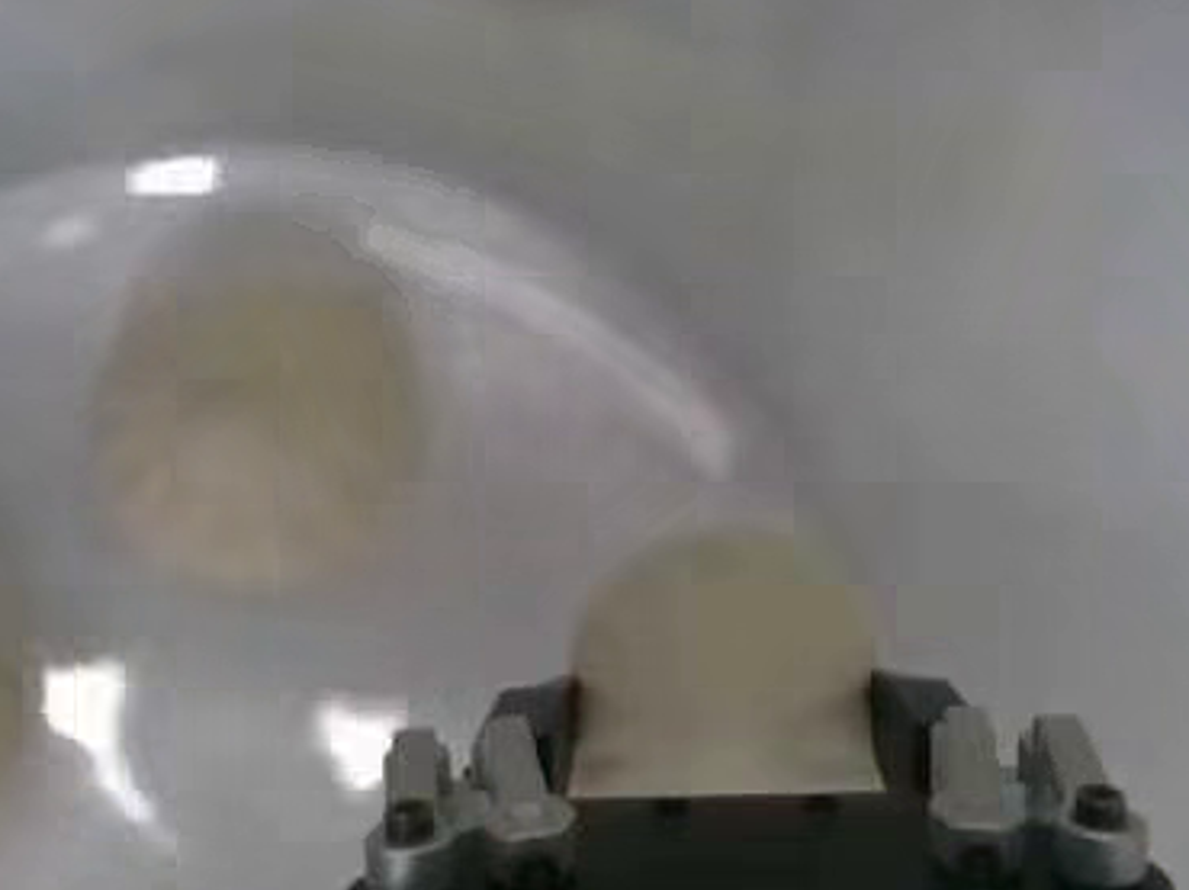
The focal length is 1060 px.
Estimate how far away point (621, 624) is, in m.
0.235
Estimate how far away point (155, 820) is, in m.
0.285
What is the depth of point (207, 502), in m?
0.291
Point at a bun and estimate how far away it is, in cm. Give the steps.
Position in the image: (724, 660)
Endpoints: (573, 661), (872, 661)
Span in the image = 872 - 573 = 299 px
Physical span ~ 6.6 cm
Distance from the camera = focal length * physical span / span in the image = 1060 * 6.6 / 299 = 23.4 cm
